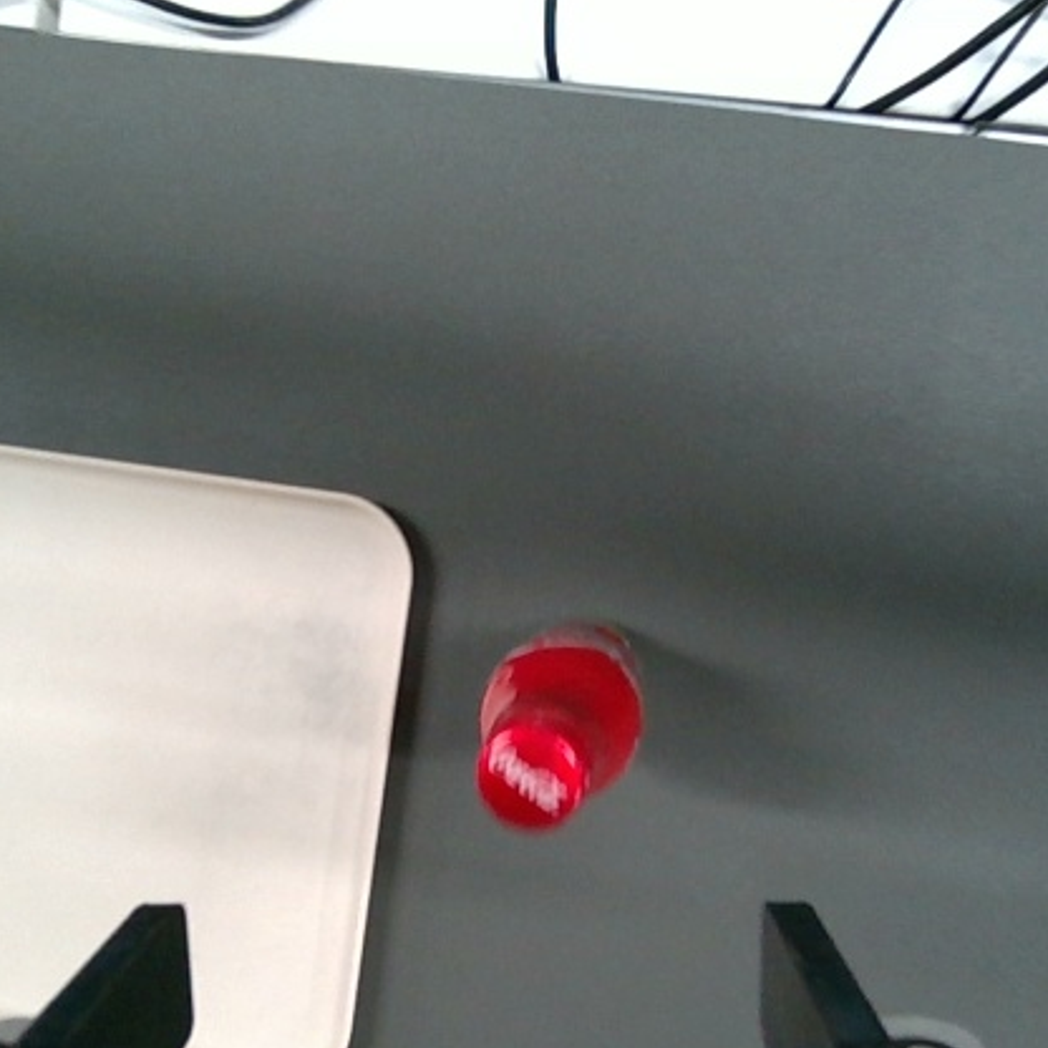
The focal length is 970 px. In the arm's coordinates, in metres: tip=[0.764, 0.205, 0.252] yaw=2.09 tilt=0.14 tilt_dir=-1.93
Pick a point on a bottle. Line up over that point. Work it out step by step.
Bottle: at (560, 706)
Where the gripper would land: (516, 802)
Error right in the picture ≈ 0.011 m
Error up in the picture ≈ 0.020 m
Picture right, in the arm's axes = (cos(yaw), sin(yaw)) = (cos(2.09), sin(2.09)) = (-0.496, 0.868)
Picture up, in the arm's axes = (-sin(yaw), cos(yaw)) = (-0.868, -0.496)
Move = error right · picture right + error up · picture up = 0.011 · (-0.496, 0.868) + 0.020 · (-0.868, -0.496) = (-0.023, 0.000) m
Target = tip + move = (0.764, 0.205) + (-0.023, 0.000) = (0.741, 0.205) m
Distance to move = √((-0.023)² + 0.000²) = 0.023 m
Already lined up (within 0.02 m)? 0.023 ≥ 0.02, so no
